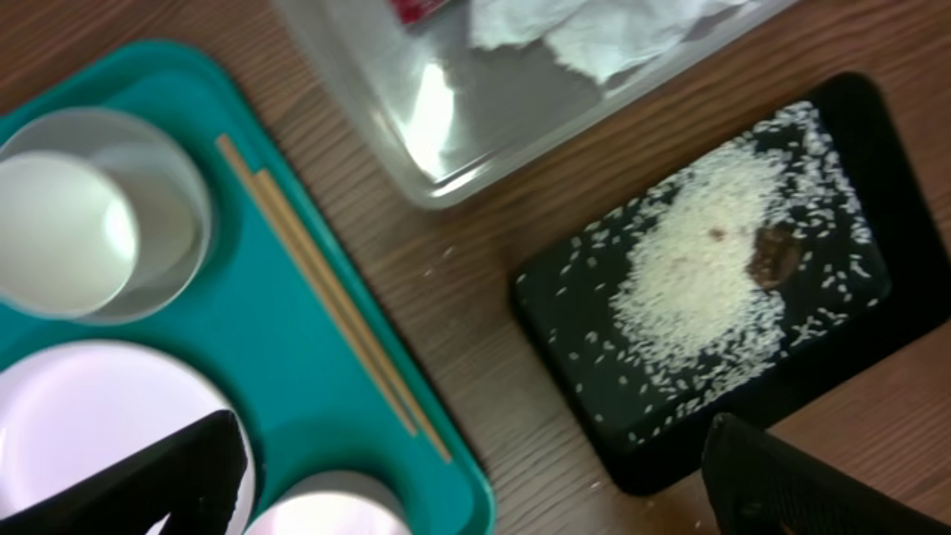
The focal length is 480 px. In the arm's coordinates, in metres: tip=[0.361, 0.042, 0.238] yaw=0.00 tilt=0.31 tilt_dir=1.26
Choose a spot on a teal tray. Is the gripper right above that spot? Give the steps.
Teal tray: pixel (245, 326)
Going straight down, the gripper lands at: (438, 269)
Offset right in the picture ≈ -0.133 m
Offset up in the picture ≈ -0.038 m
Picture right, in the arm's axes = (cos(yaw), sin(yaw)) = (cos(0.00), sin(0.00)) = (1.000, 0.000)
Picture up, in the arm's axes = (-sin(yaw), cos(yaw)) = (0.000, 1.000)
Move = offset right * picture right + offset up * picture up = -0.133 * (1.000, 0.000) + (-0.038) * (0.000, 1.000) = (-0.133, -0.038) m
New position = tip + move = (0.361, 0.042) + (-0.133, -0.038) = (0.228, 0.004) m
Length of the move = sqrt((-0.133)^2 + (-0.038)^2) = 0.138 m
Lined up (within 0.02 m)? 0.138 >= 0.02, so no
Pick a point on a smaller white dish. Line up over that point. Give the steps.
Smaller white dish: pixel (338, 504)
Going straight down, the gripper lands at: (438, 269)
Offset right in the picture ≈ -0.067 m
Offset up in the picture ≈ -0.145 m
Picture right, in the arm's axes = (cos(yaw), sin(yaw)) = (cos(0.00), sin(0.00)) = (1.000, 0.000)
Picture up, in the arm's axes = (-sin(yaw), cos(yaw)) = (0.000, 1.000)
Move = offset right * picture right + offset up * picture up = -0.067 * (1.000, 0.000) + (-0.145) * (0.000, 1.000) = (-0.067, -0.145) m
New position = tip + move = (0.361, 0.042) + (-0.067, -0.145) = (0.294, -0.103) m
Length of the move = sqrt((-0.067)^2 + (-0.145)^2) = 0.160 m
Lined up before moving (within 0.02 m)? 0.160 >= 0.02, so no
